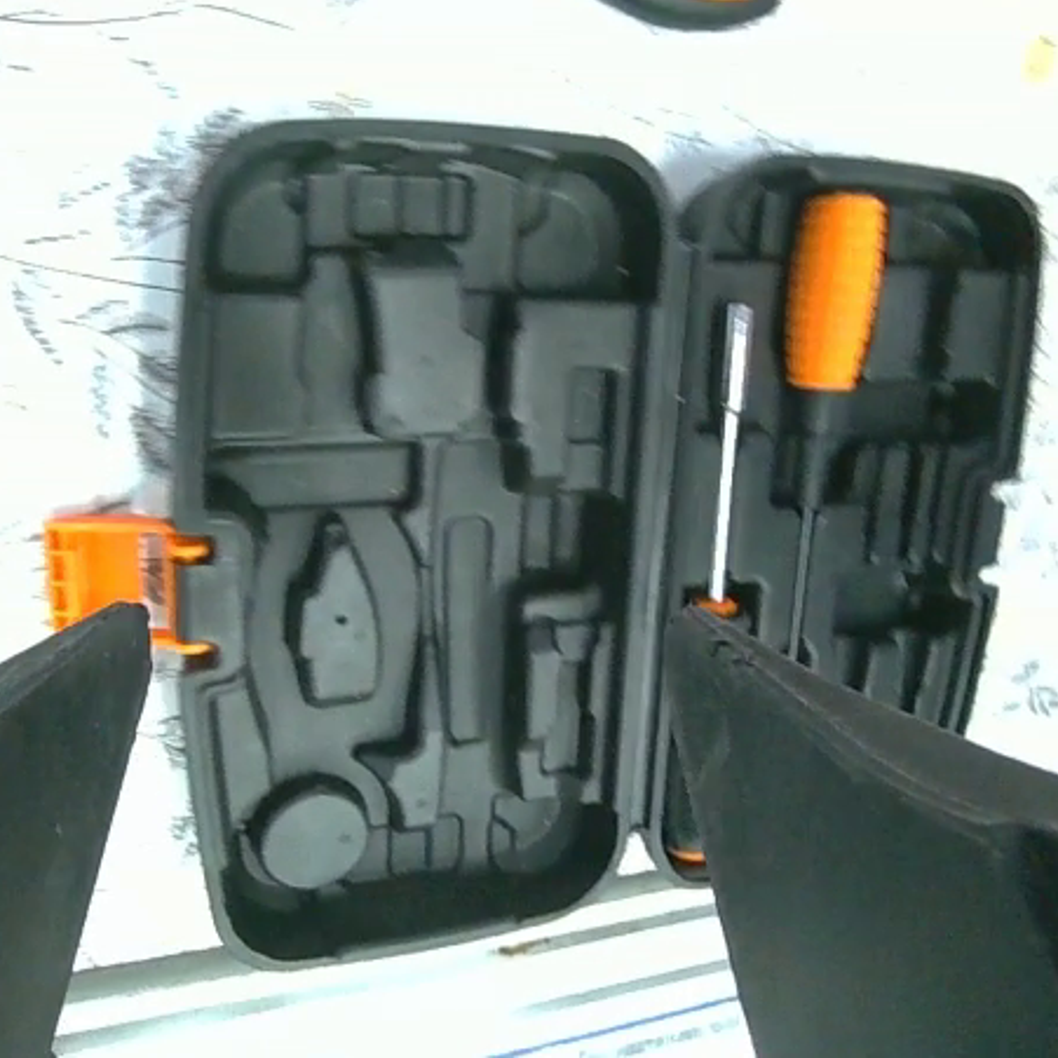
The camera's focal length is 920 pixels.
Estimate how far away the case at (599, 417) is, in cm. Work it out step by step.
Actual size ≈ 25.1 cm
Edge pixels: (555, 915), (623, 147)
Size in the image = √((623 - 555)² + (915 - 147)²) = 771 px
Distance = focal length · actual size / size in the image = 920 · 25.1 / 771 = 30.0 cm
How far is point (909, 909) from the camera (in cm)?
7.6
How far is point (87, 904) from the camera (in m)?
0.123
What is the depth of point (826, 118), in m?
0.313
